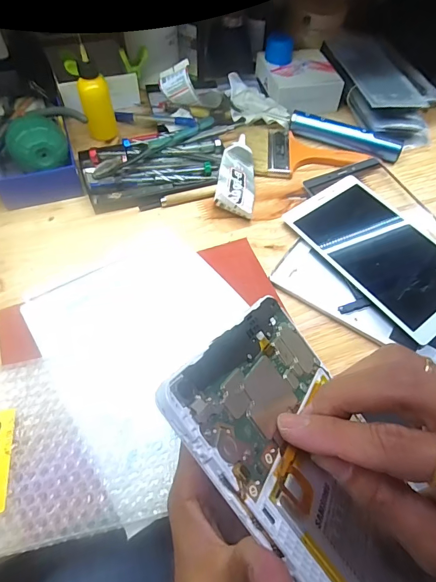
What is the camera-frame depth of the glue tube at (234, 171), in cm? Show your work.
Edges: (244, 134), (232, 213)
Actual size parallel to the image plane ~ 9.8 cm
Size in pixels = sqrt((244 - 232)**2 + (213 - 134)**2) = 80 px
Focal length ~ 390 px
Distance from the camera = focal length * actual size / size in pixels = 390 * 9.8 / 80 = 47.8 cm
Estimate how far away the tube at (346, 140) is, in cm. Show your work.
Edges: (289, 120), (401, 153)
Actual size parallel to the image plane ~ 16.0 cm
Size in pixels = sqrt((401 - 289)**2 + (153 - 120)**2) = 117 px
Distance from the camera = focal length * actual size / size in pixels = 390 * 16.0 / 117 = 53.3 cm
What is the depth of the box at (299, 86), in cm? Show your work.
Edges: (260, 82), (344, 82)
Actual size parallel to the image plane ~ 12.8 cm
Size in pixels = 344 - 260 = 84 px
Distance from the camera = focal length * actual size / size in pixels = 390 * 12.8 / 84 = 59.4 cm
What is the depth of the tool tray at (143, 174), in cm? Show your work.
Edges: (83, 184), (220, 160)
Actual size parallel to the image plane ~ 16.8 cm
Size in pixels = sqrt((220 - 83)**2 + (184 - 160)**2) = 139 px
Distance from the camera = focal length * actual size / size in pixels = 390 * 16.8 / 139 = 47.1 cm
